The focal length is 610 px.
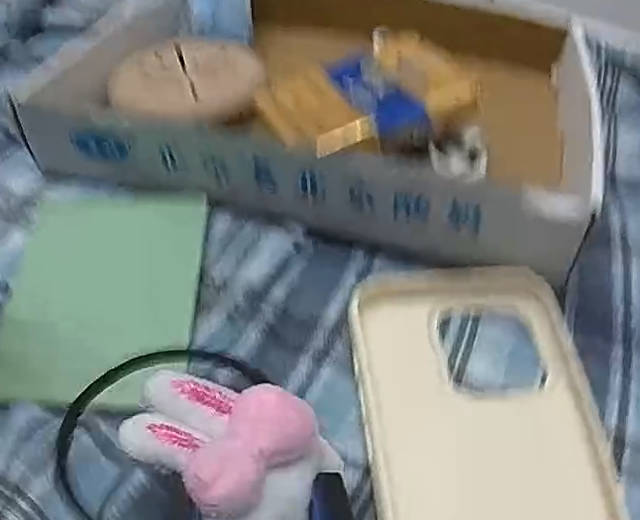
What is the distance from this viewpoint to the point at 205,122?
27.2 centimetres

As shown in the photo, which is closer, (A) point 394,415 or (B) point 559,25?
(A) point 394,415

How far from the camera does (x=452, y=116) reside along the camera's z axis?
9.95 inches

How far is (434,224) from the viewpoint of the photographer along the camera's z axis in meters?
0.212

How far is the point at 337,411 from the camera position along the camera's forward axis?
179 mm

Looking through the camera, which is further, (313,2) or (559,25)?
(313,2)

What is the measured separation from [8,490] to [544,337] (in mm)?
180

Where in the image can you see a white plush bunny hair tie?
[240,455]

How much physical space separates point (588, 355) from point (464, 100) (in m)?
0.117

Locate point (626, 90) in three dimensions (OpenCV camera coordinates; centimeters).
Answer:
(19.2, -10.9, 33.7)

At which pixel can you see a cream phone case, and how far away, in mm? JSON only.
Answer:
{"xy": [496, 463], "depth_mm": 166}

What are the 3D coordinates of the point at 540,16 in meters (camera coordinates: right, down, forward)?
(0.128, -0.141, 0.313)

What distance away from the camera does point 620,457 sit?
17.0 cm

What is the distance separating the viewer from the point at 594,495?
157 mm

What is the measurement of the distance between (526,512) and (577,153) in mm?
152

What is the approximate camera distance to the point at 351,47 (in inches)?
13.77

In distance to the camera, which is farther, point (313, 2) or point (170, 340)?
point (313, 2)

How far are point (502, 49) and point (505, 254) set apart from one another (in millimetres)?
177

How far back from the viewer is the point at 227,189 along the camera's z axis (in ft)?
0.760
